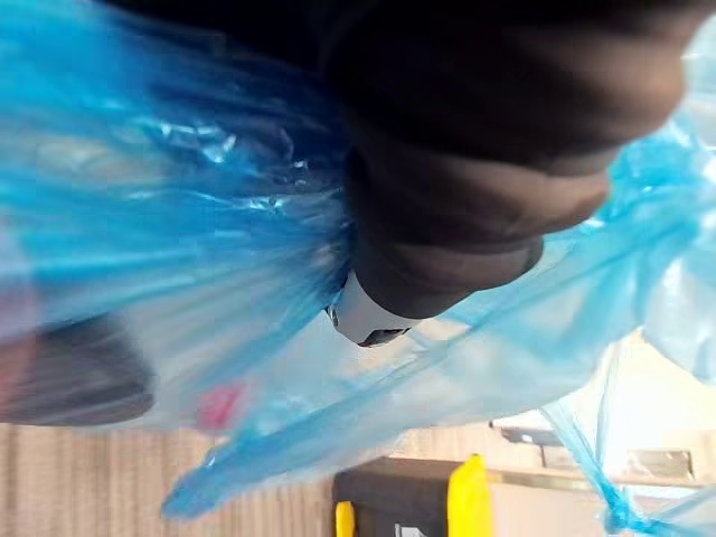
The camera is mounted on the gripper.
I'd like the distance from the camera to the spot at pixel (x=643, y=20). -> 4.7 centimeters
How far does the spot at pixel (x=25, y=336) lie from the point of view of this shot? -> 11.6 centimeters
how much deeper in the frame is the spot at pixel (x=83, y=391) than the spot at pixel (x=263, y=62) -> 5.2 centimeters
Which sits closer to the camera, the spot at pixel (x=93, y=368) or the spot at pixel (x=27, y=495), in this frame? -> the spot at pixel (x=93, y=368)
